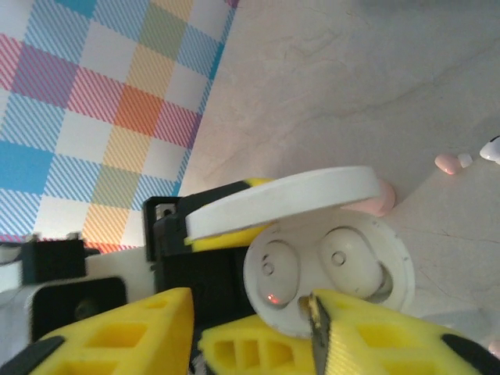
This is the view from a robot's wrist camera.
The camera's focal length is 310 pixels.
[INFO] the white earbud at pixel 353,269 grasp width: 1.5 cm
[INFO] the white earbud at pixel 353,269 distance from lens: 9.2 cm
